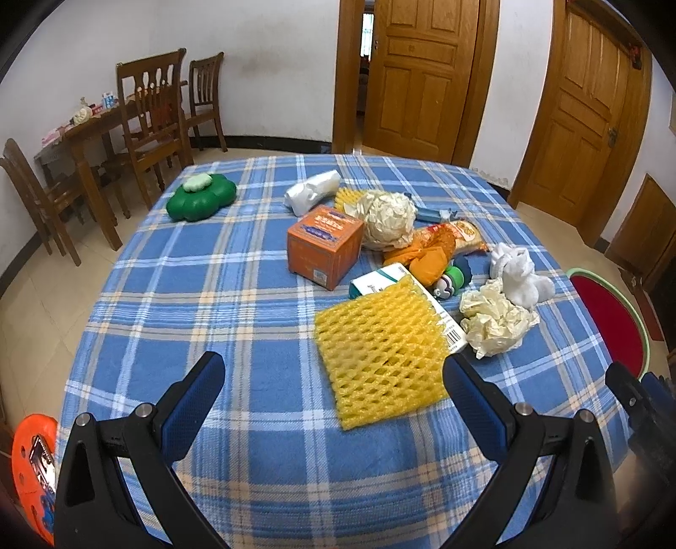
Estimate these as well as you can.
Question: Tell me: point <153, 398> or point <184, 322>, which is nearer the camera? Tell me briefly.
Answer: Of point <153, 398> and point <184, 322>, the one in front from the camera's view is point <153, 398>.

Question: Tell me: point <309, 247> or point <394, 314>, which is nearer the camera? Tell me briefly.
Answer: Of point <309, 247> and point <394, 314>, the one in front from the camera's view is point <394, 314>.

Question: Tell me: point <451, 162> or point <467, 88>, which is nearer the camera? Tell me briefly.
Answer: Of point <451, 162> and point <467, 88>, the one in front from the camera's view is point <467, 88>.

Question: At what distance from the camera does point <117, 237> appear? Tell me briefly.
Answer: Looking through the camera, point <117, 237> is about 104.0 cm away.

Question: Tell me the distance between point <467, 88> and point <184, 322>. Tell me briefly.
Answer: As the crow flies, point <467, 88> to point <184, 322> is 195.2 cm.

